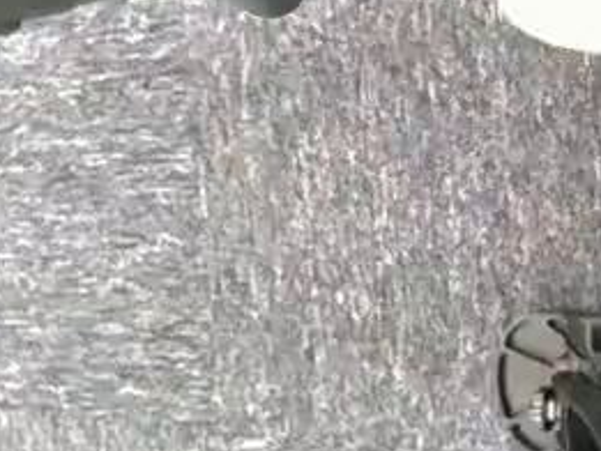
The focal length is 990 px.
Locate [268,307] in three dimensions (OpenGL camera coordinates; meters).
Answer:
(-0.022, -0.063, -0.782)

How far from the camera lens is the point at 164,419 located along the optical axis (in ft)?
2.836

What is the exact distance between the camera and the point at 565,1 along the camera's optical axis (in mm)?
384

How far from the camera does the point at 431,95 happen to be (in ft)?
2.203

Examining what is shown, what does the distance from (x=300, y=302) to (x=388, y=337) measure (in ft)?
0.269

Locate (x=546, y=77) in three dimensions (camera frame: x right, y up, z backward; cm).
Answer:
(15.9, 9.5, -61.7)

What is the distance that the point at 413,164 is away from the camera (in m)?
0.686

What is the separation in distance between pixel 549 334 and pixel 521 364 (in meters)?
0.028

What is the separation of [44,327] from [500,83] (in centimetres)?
51.3

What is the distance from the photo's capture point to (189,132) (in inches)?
32.19

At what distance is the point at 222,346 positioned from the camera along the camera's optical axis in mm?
816

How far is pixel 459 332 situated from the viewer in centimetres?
67.5

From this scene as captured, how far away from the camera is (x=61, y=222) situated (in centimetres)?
92.3

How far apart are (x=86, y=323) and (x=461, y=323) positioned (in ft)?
1.262

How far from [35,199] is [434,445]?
17.75 inches

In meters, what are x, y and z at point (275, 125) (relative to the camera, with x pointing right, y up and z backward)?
(-0.016, 0.077, -0.761)

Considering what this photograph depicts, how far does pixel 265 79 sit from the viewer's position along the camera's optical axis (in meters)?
0.762
